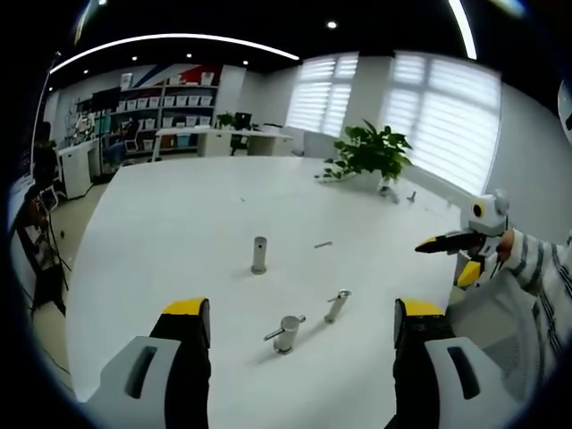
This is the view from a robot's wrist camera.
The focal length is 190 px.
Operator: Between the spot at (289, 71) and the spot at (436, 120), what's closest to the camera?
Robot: the spot at (436, 120)
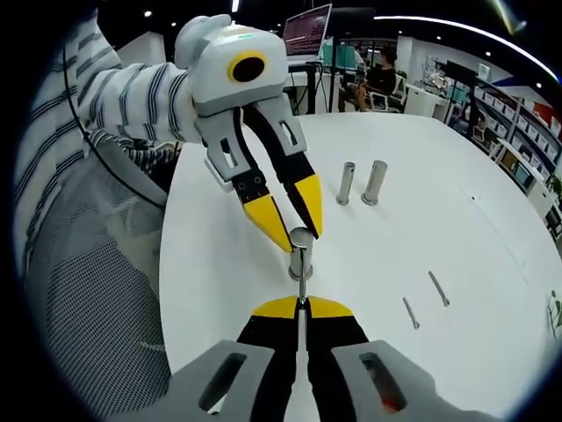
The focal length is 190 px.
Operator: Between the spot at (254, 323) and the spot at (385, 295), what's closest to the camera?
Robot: the spot at (254, 323)
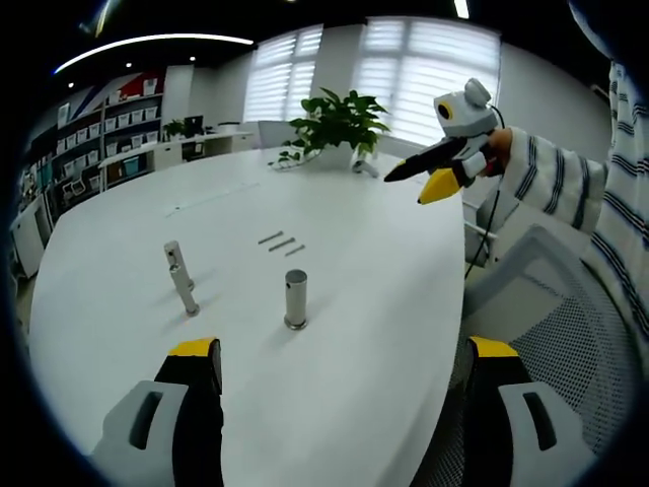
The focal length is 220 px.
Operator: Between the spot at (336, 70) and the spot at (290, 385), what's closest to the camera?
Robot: the spot at (290, 385)
